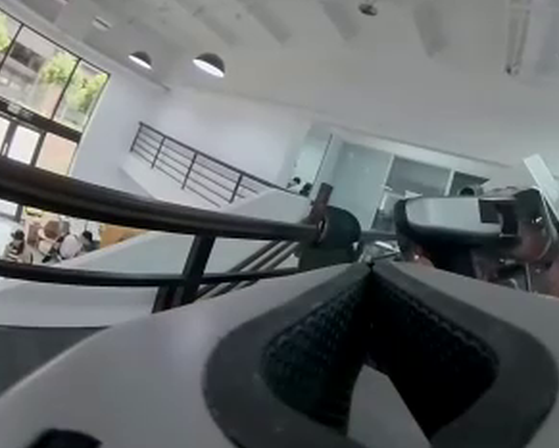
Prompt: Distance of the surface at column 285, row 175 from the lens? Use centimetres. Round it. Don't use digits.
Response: Four hundred sixty-eight centimetres.

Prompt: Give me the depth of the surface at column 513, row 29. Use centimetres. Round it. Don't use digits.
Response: One hundred sixty-seven centimetres.

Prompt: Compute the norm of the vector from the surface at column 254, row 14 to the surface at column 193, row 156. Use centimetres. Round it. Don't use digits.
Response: Three hundred two centimetres.

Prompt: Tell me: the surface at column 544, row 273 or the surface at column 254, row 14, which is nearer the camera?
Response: The surface at column 544, row 273.

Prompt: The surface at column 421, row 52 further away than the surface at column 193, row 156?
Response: No.

